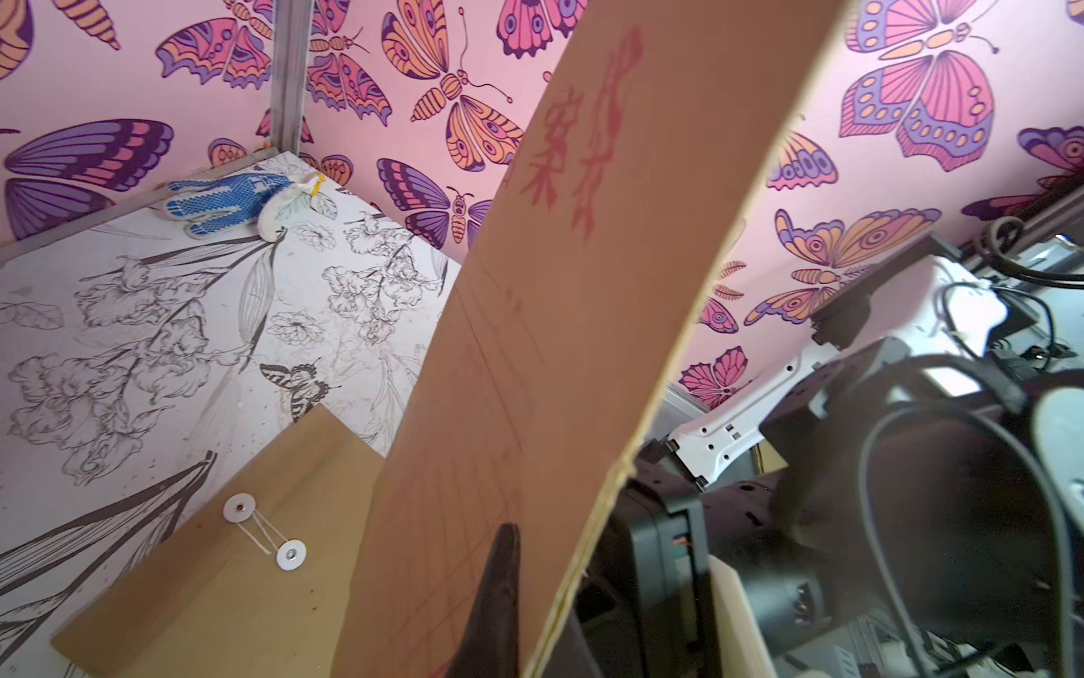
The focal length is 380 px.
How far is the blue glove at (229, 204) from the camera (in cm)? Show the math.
True size ≈ 7.5 cm
Edge pixels: (227, 176), (232, 226)
Size in pixels = sqrt((232 - 227)^2 + (226 - 176)^2) = 50 px
Distance = focal length * true size / size in pixels = 380 * 7.5 / 50 = 57.0 cm
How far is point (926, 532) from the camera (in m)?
0.113
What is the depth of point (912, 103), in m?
0.469
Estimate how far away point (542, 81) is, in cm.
55.6
